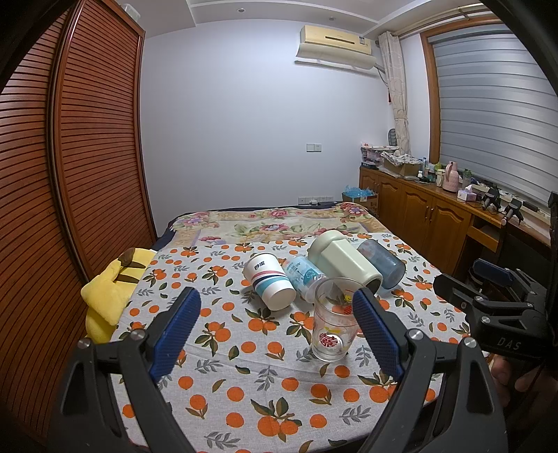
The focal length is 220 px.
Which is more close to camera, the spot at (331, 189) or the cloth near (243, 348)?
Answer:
the cloth near (243, 348)
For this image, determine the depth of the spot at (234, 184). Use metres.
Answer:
2.24 m
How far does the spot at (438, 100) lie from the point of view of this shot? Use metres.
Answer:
1.35 m
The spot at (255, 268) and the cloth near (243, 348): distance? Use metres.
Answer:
0.14 m
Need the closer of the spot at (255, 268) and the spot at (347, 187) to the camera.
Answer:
the spot at (255, 268)
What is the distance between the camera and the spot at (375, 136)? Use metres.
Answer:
2.25 m
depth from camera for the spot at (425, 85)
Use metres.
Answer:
1.40 m
